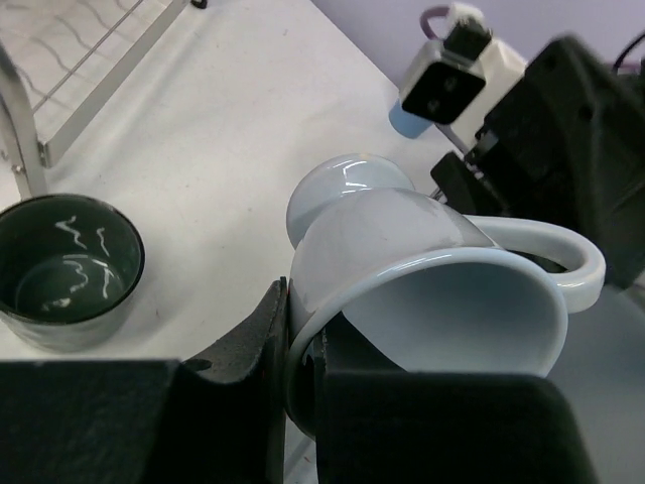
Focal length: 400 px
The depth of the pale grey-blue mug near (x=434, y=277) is 5.8 inches.
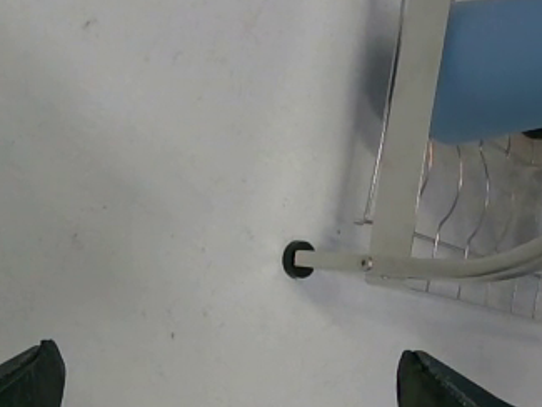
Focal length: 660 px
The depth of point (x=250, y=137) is 15.2 inches.
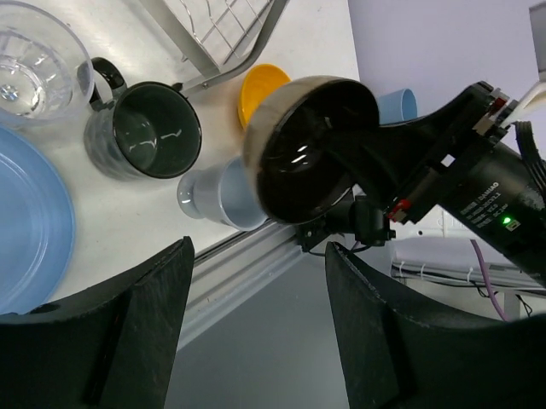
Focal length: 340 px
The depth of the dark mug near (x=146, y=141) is 15.0 inches.
